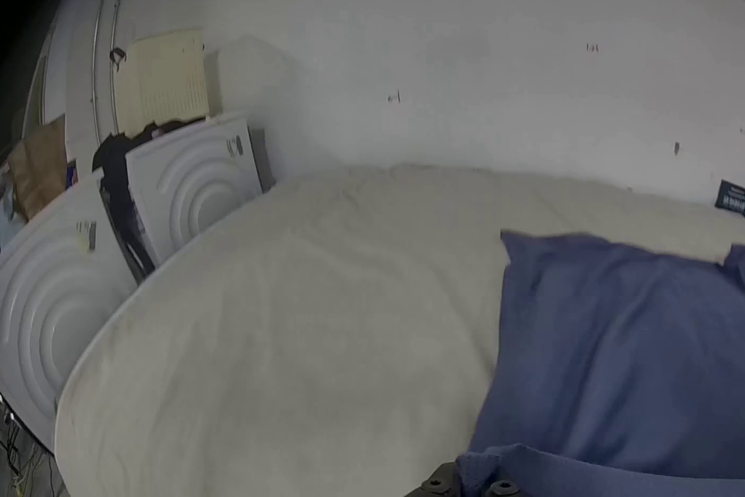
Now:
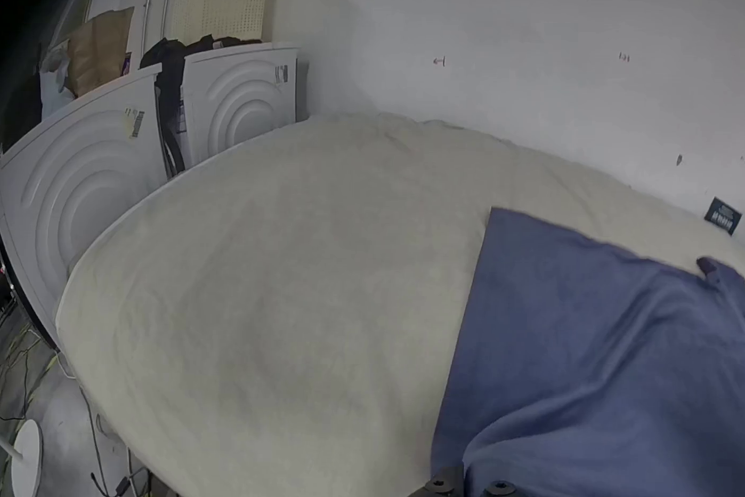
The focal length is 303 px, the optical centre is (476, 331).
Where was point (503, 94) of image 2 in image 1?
[469, 118]
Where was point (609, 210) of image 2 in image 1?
[617, 234]
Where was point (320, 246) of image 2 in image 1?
[260, 392]
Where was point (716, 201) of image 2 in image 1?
[724, 184]
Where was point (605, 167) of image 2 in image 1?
[598, 174]
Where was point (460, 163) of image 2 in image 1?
[430, 216]
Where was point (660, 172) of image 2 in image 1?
[657, 166]
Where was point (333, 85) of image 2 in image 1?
[293, 146]
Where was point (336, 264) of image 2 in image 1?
[278, 421]
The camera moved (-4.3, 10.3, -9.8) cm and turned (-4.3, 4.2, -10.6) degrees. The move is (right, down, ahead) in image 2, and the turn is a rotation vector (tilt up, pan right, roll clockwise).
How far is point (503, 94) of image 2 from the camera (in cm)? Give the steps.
Same point in image 1: (469, 118)
Lens distortion: too large to triangulate
Depth by eye ≈ 88.5 cm
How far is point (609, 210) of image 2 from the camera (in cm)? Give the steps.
Same point in image 1: (617, 234)
Lens distortion: too large to triangulate
Depth by eye ≈ 62.6 cm
